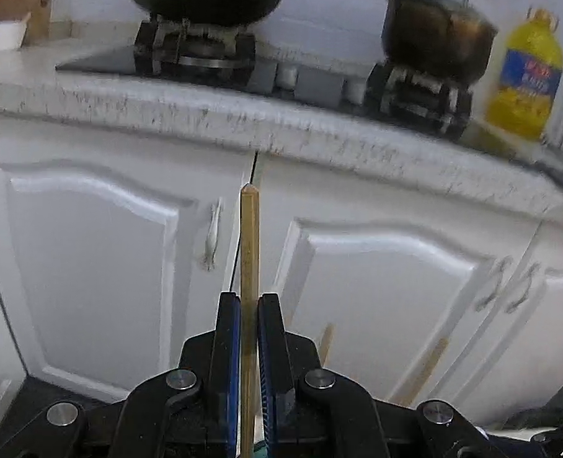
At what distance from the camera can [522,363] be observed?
67.1 centimetres

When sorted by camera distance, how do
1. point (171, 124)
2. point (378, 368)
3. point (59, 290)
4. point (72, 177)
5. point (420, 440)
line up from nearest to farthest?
1. point (420, 440)
2. point (171, 124)
3. point (72, 177)
4. point (59, 290)
5. point (378, 368)

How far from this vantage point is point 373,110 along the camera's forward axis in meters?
0.52

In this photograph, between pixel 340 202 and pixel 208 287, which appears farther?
pixel 208 287

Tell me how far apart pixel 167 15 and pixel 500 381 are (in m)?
0.99

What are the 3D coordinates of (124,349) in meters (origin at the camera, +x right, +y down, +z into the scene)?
(-0.288, 0.229, 0.647)

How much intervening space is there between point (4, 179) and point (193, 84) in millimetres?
324

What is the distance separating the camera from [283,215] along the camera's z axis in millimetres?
487

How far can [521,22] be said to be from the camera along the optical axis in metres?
0.81

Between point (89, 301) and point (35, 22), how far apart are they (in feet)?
2.05

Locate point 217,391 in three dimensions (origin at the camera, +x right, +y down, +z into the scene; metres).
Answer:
(-0.013, 0.036, 0.078)

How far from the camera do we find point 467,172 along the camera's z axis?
16.75 inches

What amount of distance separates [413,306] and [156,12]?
2.136 feet

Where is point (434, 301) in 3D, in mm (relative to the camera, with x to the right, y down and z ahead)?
(245, 115, 566)

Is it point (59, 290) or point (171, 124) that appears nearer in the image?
point (171, 124)

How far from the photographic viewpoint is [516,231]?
49.7cm

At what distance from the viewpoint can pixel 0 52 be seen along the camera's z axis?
54.3 cm

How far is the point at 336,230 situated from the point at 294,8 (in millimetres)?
643

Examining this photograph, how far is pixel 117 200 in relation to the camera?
18.85 inches

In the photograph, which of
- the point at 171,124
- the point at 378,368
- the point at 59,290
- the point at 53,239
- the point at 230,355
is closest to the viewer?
the point at 230,355

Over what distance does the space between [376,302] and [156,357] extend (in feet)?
1.32

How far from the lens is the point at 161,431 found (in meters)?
0.06
